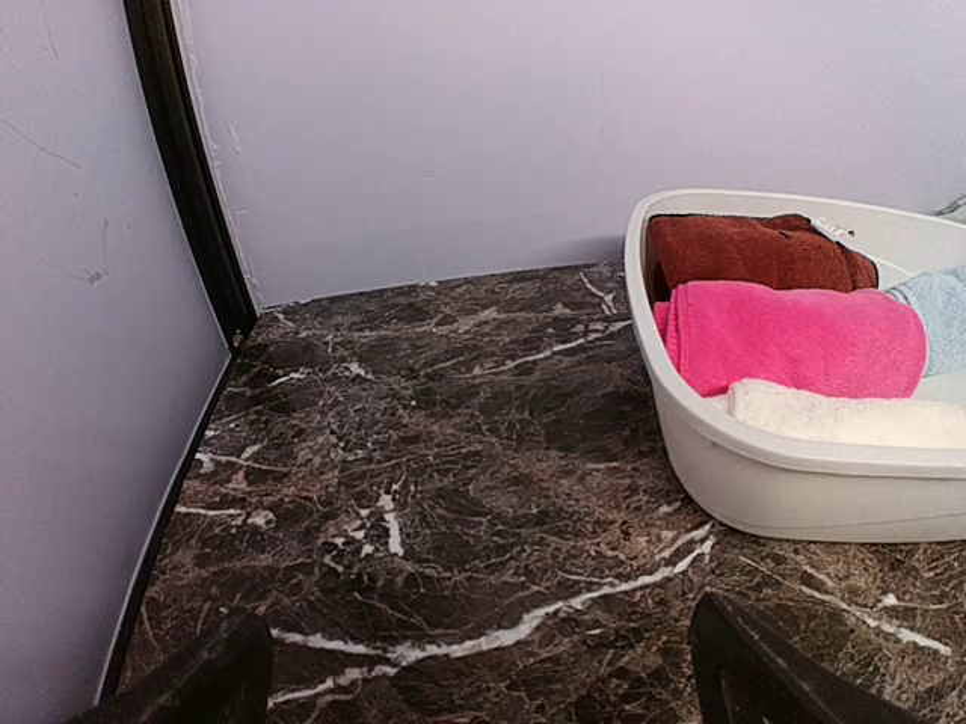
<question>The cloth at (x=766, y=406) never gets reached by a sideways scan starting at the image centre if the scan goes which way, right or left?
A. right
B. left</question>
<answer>B. left</answer>
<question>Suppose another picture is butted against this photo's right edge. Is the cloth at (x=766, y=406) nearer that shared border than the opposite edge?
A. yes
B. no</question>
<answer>A. yes</answer>
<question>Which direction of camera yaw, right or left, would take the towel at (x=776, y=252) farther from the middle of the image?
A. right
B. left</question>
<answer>B. left</answer>
